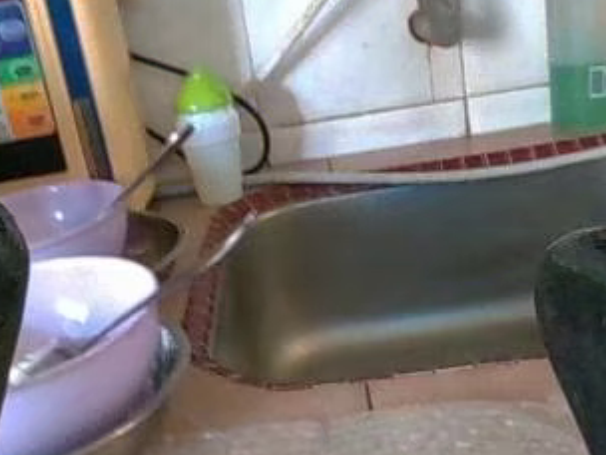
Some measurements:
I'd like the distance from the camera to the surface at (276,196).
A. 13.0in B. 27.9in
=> B.
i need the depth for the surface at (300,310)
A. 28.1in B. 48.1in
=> A.
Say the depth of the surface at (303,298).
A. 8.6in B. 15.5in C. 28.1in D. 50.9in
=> C.
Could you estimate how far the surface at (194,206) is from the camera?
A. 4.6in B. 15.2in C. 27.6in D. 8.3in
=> C.
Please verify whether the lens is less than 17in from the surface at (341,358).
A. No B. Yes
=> A.
